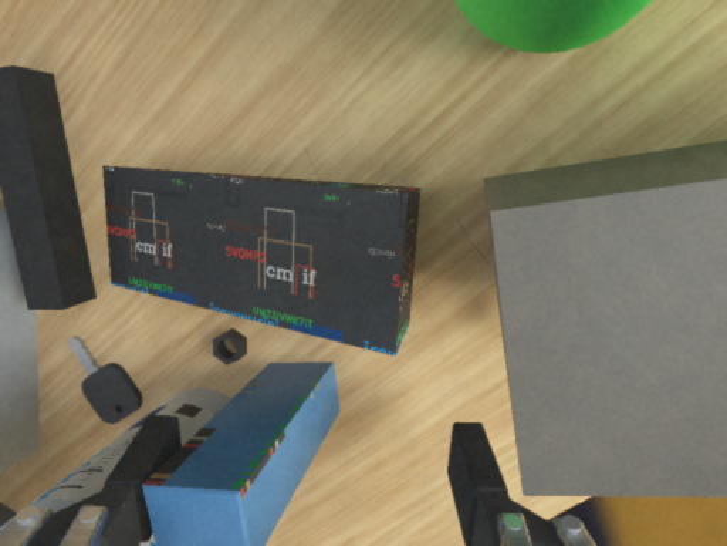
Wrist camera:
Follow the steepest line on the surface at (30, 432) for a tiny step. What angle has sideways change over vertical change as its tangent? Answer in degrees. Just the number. 0
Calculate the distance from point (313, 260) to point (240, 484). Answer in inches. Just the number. 2.9
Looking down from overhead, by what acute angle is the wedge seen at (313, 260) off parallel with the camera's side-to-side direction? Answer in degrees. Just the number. 3
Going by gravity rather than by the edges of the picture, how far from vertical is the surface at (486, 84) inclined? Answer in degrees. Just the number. 90
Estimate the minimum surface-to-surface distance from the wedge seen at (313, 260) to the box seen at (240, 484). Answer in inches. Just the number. 0.8
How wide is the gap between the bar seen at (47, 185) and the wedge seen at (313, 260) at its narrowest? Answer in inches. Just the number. 0.4
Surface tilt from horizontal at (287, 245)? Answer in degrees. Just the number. 14
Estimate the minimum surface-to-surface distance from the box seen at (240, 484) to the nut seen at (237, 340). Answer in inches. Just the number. 0.4
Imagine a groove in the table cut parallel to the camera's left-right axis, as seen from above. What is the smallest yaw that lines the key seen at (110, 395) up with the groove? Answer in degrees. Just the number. 56
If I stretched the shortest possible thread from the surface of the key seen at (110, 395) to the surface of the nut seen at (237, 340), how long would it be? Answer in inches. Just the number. 2.0
